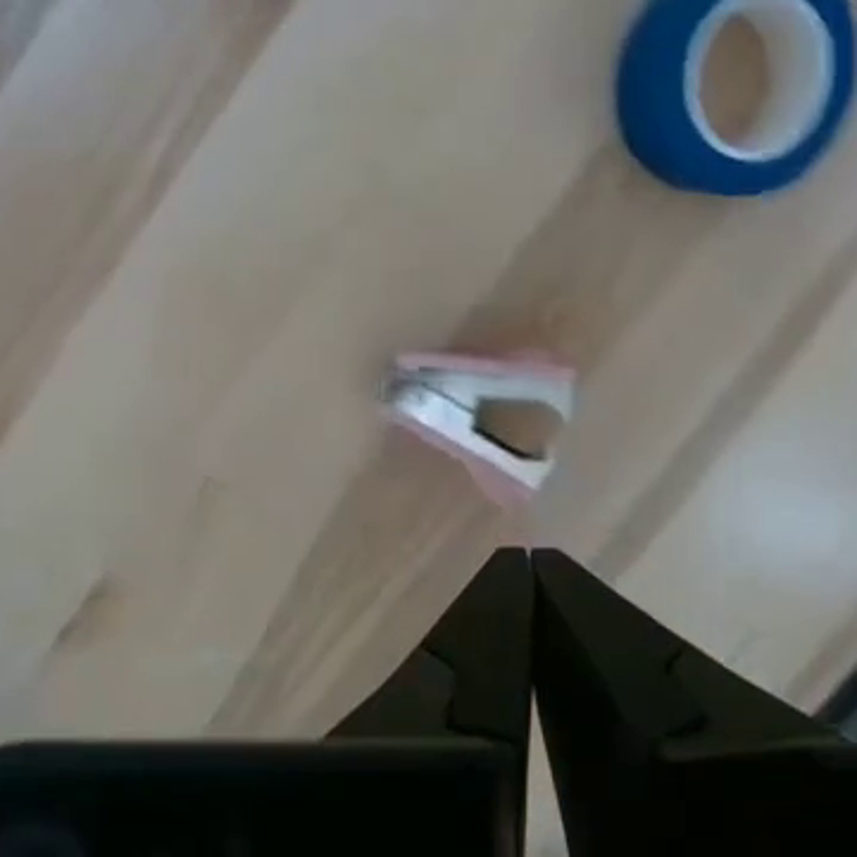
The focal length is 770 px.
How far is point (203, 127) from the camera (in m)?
0.201
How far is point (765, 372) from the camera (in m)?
0.266
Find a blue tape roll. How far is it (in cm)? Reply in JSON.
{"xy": [686, 155], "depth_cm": 21.4}
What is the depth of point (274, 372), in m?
0.229
